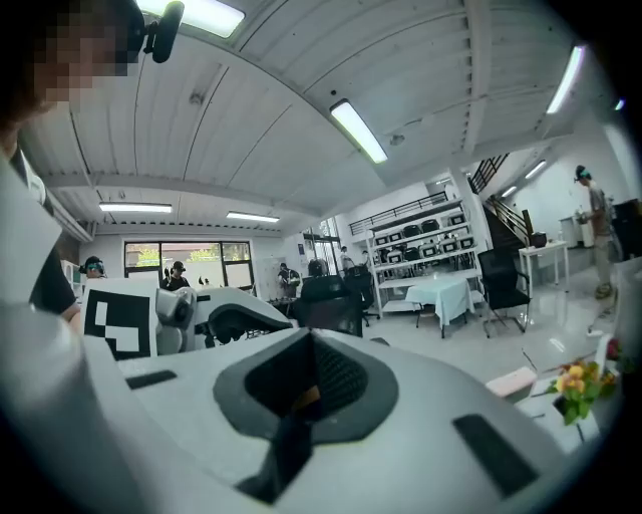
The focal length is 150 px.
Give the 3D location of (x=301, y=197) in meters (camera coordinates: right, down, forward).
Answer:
(-0.232, -1.310, 3.257)

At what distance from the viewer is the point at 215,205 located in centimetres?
272.5

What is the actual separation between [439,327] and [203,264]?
5200 millimetres

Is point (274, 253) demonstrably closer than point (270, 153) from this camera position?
No

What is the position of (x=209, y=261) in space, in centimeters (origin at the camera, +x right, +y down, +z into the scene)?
(-280.1, 15.4, 369.1)

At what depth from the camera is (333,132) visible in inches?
58.36

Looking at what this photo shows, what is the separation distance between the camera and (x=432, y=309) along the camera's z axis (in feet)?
7.293

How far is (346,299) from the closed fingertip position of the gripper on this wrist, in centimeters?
99.1

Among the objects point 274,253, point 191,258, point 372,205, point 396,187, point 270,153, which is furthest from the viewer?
point 372,205

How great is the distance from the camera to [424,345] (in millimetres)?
1474

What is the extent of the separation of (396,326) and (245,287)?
4.023 meters

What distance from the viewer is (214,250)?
150.02 inches

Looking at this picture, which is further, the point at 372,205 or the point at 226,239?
the point at 372,205

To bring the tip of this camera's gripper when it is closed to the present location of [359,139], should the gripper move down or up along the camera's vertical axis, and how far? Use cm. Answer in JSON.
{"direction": "up", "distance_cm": 136.2}

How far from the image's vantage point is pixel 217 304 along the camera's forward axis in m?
0.148

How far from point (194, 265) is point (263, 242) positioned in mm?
2100

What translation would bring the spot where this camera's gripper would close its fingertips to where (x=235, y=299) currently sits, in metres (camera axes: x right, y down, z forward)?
(-0.082, -0.002, 0.055)

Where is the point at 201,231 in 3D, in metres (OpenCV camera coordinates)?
(-2.876, -0.637, 3.417)

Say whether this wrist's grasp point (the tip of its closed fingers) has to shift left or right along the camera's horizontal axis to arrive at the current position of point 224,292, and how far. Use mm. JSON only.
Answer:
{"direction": "left", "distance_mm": 95}

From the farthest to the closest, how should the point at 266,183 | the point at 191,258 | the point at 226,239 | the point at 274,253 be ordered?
the point at 274,253, the point at 226,239, the point at 191,258, the point at 266,183

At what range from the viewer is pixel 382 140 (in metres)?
1.828

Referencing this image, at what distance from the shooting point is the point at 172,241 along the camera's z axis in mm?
2998

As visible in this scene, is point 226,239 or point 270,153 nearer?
point 270,153

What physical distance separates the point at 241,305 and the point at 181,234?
438.1 cm

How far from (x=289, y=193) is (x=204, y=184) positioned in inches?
63.66

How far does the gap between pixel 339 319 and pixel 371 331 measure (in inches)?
69.71

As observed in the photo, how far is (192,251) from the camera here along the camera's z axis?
338.3 centimetres
